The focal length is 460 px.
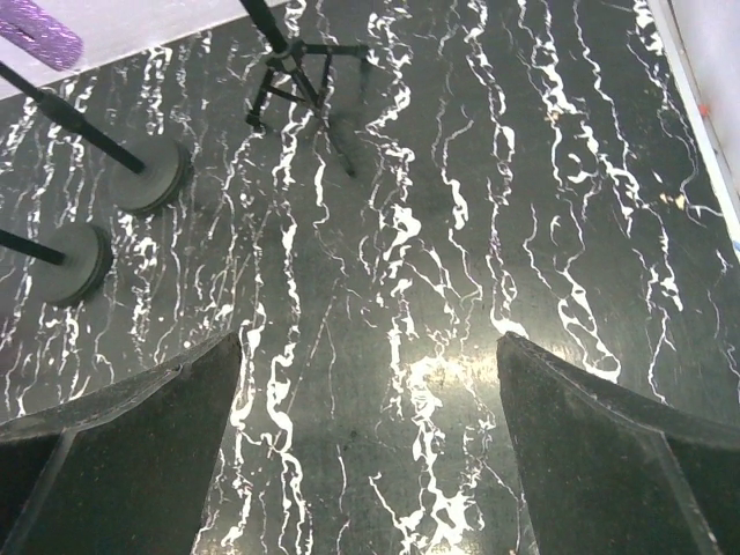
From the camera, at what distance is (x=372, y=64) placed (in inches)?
20.37

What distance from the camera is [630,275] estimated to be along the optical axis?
1.207ft

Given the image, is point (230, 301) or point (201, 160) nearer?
point (230, 301)

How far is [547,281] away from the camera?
38.6 centimetres

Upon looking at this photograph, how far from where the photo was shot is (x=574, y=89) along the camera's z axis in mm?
433

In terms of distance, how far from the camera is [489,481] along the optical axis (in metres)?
0.35

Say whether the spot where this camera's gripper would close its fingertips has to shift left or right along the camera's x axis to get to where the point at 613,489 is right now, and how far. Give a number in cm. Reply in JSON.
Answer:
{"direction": "right", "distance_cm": 4.3}

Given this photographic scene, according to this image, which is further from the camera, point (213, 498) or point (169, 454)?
point (213, 498)

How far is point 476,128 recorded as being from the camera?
451mm

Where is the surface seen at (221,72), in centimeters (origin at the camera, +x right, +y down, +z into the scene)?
(-19.5, -27.5, 58.9)

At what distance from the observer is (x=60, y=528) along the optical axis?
66 millimetres

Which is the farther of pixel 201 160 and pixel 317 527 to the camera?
pixel 201 160

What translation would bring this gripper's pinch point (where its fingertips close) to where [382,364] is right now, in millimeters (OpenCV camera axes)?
(12, 54, 258)

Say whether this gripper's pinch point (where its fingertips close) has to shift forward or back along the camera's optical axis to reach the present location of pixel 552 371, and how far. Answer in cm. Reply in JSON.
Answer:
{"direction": "back", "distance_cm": 4.4}

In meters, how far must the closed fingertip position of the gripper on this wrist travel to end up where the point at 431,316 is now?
0.26

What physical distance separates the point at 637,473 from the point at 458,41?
1.691ft

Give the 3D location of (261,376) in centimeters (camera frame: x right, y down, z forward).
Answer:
(-10.5, 9.1, 43.9)

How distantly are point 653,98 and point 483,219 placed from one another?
0.19 m

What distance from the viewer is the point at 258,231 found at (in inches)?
19.39

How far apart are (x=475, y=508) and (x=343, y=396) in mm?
141

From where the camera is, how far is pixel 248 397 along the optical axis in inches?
17.18

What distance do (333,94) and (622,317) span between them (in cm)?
38.1

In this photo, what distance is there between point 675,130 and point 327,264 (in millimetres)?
337

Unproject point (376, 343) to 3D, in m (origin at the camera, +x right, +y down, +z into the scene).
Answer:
(0.005, 0.056, 0.414)

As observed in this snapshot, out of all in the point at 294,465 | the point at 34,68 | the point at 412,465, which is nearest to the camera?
the point at 412,465

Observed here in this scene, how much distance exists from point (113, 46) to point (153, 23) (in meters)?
0.08

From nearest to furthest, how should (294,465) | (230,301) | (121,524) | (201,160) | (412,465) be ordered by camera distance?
1. (121,524)
2. (412,465)
3. (294,465)
4. (230,301)
5. (201,160)
